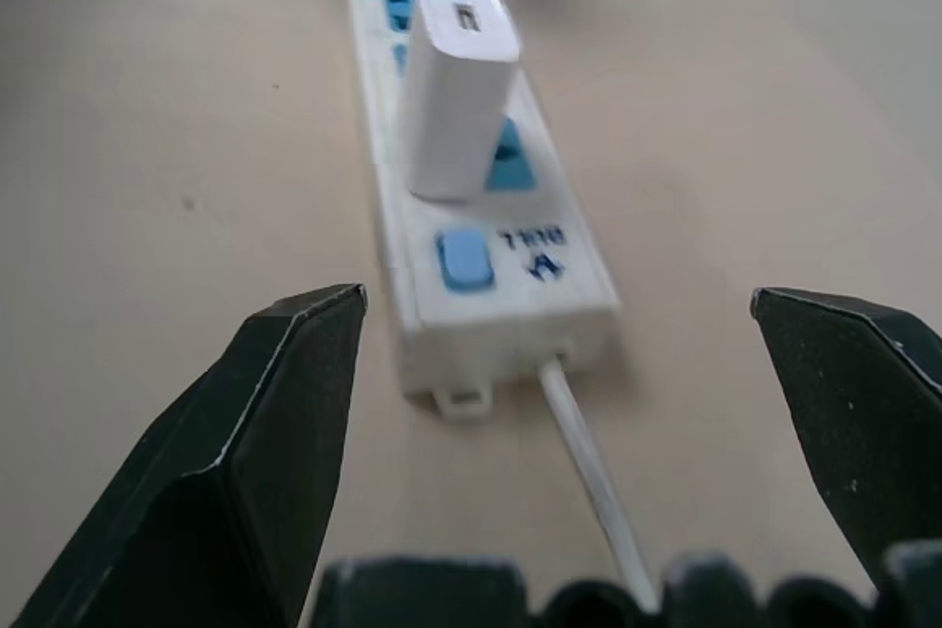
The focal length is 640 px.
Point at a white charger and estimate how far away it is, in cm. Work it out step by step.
Position in the image: (458, 88)
Opposite edges: (404, 82), (509, 94)
Span in pixels = √((509 − 404)² + (94 − 82)²) = 106 px
True span ≈ 2.8 cm
Distance from the camera = focal length × true span ÷ span in pixels = 640 × 2.8 ÷ 106 = 16.9 cm
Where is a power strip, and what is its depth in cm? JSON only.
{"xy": [488, 275], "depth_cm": 16.6}
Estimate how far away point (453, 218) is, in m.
0.180
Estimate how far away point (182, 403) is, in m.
0.064
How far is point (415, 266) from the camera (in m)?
0.167
